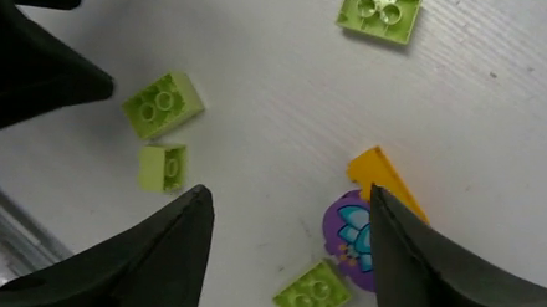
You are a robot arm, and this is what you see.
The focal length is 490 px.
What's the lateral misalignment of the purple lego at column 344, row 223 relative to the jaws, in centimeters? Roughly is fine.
right: 3
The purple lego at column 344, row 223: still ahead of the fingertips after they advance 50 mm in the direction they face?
Yes.
